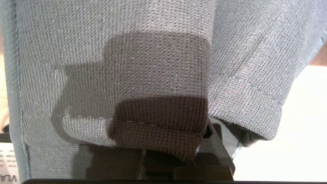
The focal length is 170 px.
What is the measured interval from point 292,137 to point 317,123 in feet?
0.33

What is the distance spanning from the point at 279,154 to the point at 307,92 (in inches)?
9.41

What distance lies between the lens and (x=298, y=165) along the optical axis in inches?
22.08

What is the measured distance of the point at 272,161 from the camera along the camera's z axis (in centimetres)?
56.2

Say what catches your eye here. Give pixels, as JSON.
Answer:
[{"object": "slippers", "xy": [158, 76]}]

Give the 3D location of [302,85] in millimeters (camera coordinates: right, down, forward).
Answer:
(485, -24, 573)

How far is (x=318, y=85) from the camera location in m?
0.57

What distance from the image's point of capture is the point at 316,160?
56.1 cm

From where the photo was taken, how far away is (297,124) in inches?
22.31

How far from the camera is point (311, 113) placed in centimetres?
56.8

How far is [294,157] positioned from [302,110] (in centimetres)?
16.4

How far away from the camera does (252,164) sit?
22.12 inches

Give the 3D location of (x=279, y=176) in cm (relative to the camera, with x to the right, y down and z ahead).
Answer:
(39.1, 28.6, 55.8)

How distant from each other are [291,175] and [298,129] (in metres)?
0.16

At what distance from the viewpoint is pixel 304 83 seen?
0.57 meters
